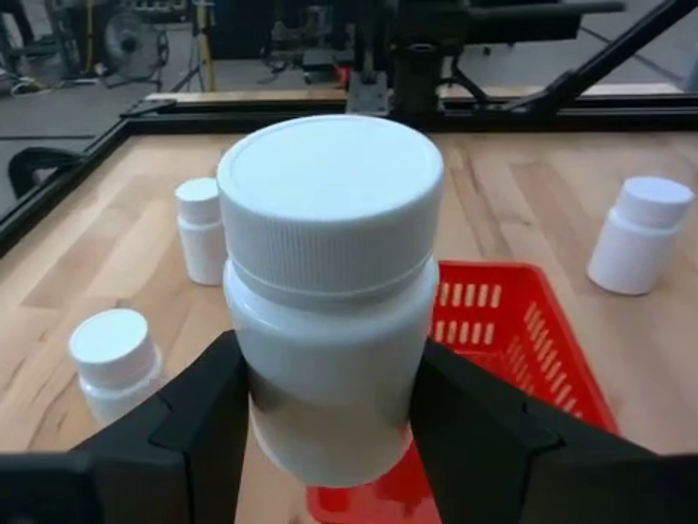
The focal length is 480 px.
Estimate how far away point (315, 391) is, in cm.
8.2
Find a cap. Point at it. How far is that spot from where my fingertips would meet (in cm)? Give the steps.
Where the fingertips would meet: pixel (328, 354), depth ≈ 11.0 cm
Cap: pixel (330, 179), depth ≈ 6.9 cm
Ahead = object depth - fingertip depth = 6.9 - 11.0 = -4.1 cm
Right of the fingertips ≈ -0.3 cm
Down from the fingertips ≈ -3.2 cm
Straight-line distance = √(ahead² + right² + down²) = √((-4.1)² + (-0.3)² + (-3.2)²) = 5.2 cm
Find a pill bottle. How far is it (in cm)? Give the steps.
Position in the image: (113, 350)
Edges: (78, 379), (156, 346)
Span in the image = √((156 - 78)² + (379 - 346)²) = 85 px
Physical span ≈ 3.6 cm
Distance = focal length · physical span / span in the image = 480 · 3.6 / 85 = 20.3 cm
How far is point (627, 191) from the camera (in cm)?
29.4
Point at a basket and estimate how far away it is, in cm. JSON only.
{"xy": [502, 323], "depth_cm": 27.2}
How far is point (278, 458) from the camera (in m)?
0.102
